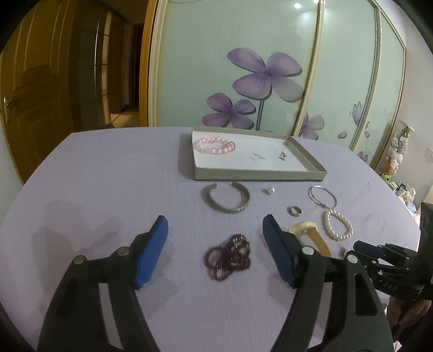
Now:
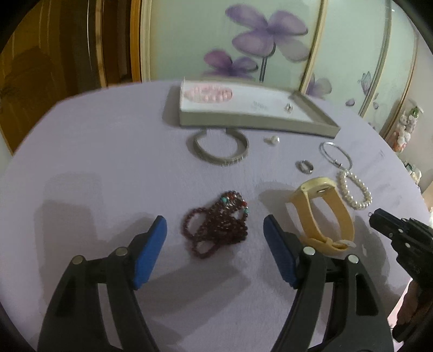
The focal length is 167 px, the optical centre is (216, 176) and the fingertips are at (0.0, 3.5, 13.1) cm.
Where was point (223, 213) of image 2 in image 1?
[233, 250]
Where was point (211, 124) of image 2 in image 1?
[220, 179]
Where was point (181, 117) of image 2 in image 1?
[196, 172]
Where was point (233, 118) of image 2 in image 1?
[238, 173]
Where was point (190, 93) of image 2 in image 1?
[198, 144]
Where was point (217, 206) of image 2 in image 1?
[229, 245]
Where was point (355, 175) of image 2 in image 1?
[338, 212]
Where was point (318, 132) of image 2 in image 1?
[307, 178]
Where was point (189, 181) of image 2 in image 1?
[206, 227]
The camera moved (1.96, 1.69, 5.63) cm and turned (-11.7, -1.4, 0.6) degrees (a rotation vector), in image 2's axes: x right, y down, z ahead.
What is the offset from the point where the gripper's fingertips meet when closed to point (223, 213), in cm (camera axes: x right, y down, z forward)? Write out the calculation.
Same point in image 1: (233, 250)
Lens distortion: too large to triangulate
Depth ≈ 13.6 cm
Right of the camera = (x - centre x) · depth / focal length = (223 - 216) · 13.6 / 167 = 0.6 cm
Down from the camera = (y - centre y) · depth / focal length = (213 - 176) · 13.6 / 167 = 3.0 cm
From the fingertips = (right, down, depth) - fingertips = (0.6, 3.0, 13.6) - (0.0, 3.5, 13.1) = (0.6, -0.5, 0.5) cm
If I closed now, would that point be between the fingertips? maybe
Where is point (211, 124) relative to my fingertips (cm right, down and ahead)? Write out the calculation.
Same point in image 1: (220, 179)
Lens distortion: too large to triangulate
Depth ≈ 21.9 cm
Right of the camera ≈ -0.6 cm
Down from the camera ≈ -7.1 cm
From the fingertips = (right, down, depth) - fingertips = (-0.6, -7.1, 21.9) - (0.0, 3.5, 13.1) = (-0.6, -10.6, 8.8) cm
If I closed now, would that point be between the fingertips? no
